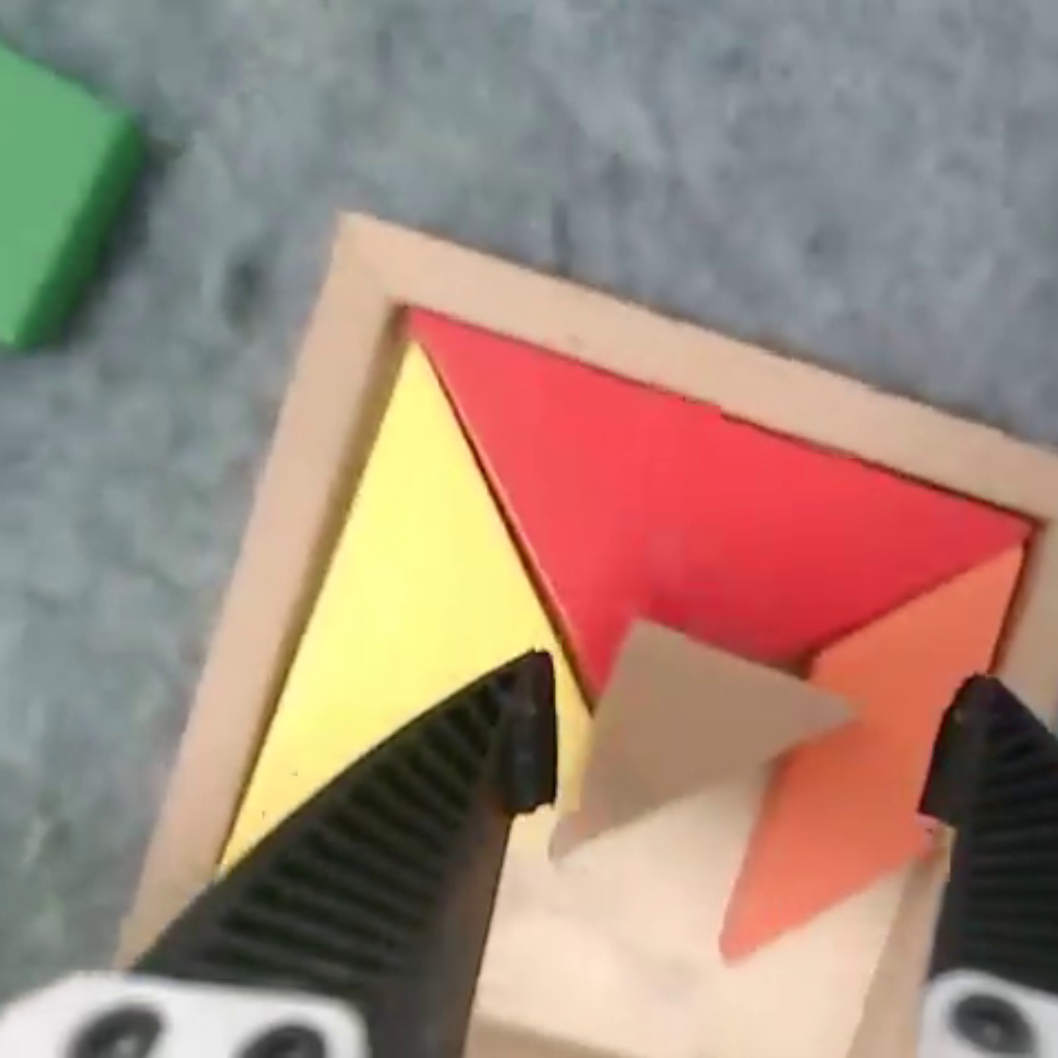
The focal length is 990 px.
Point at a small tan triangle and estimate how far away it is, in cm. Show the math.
Position in the image: (691, 715)
Opposite edges: (635, 626), (705, 785)
Size in pixels = √((705 - 635)² + (785 - 626)²) = 174 px
Actual size ≈ 2.5 cm
Depth = focal length · actual size / size in pixels = 990 · 2.5 / 174 = 14.2 cm
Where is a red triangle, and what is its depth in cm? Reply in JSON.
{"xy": [691, 519], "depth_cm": 14.4}
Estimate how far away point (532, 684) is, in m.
0.119
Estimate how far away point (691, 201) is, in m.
0.151
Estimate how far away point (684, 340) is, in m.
0.143
